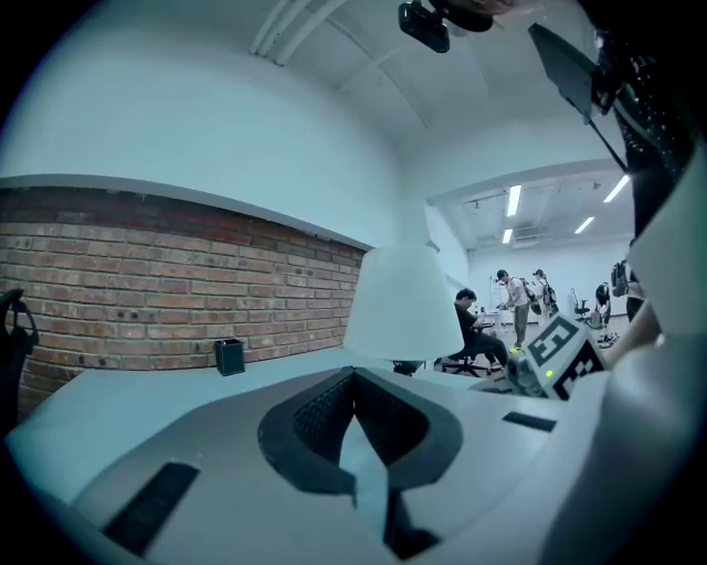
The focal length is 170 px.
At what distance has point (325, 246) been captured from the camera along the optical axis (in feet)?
3.419

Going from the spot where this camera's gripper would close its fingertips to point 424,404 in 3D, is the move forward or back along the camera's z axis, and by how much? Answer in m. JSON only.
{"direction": "back", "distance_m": 0.049}

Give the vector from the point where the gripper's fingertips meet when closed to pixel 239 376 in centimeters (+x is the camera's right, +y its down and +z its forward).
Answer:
(-42.6, 28.6, 38.8)

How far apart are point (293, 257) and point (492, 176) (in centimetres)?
196.5

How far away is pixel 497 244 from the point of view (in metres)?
4.666

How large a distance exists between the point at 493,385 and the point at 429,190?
201.1cm

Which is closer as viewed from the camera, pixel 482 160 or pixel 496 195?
pixel 482 160

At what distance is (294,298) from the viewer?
85.6 cm

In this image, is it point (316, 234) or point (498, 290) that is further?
point (498, 290)

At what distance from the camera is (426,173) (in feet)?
5.363

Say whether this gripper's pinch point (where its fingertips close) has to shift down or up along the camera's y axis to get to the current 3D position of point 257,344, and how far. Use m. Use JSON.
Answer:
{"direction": "down", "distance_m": 0.226}

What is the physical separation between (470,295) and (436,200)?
1.275 metres

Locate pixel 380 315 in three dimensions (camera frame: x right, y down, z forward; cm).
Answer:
(3.9, 4.3, 23.4)

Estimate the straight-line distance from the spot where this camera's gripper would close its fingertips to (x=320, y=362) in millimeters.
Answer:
706

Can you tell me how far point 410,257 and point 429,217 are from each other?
1.676 meters

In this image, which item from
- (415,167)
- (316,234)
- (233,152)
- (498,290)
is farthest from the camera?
(498,290)

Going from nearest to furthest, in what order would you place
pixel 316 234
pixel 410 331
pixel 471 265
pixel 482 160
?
pixel 410 331, pixel 316 234, pixel 482 160, pixel 471 265

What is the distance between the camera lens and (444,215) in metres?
3.326

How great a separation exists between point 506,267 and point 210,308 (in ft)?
22.877

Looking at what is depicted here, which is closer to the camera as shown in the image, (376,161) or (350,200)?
(350,200)

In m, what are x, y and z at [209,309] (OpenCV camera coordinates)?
(-0.592, 0.102, 0.559)

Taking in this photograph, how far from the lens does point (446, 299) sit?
0.794 feet

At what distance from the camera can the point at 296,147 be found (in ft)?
2.514

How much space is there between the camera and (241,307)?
0.658 meters

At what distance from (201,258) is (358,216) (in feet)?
3.064

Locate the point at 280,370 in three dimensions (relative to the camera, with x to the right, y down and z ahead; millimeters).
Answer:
(-300, 352, 610)

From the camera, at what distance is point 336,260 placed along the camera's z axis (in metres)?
1.100
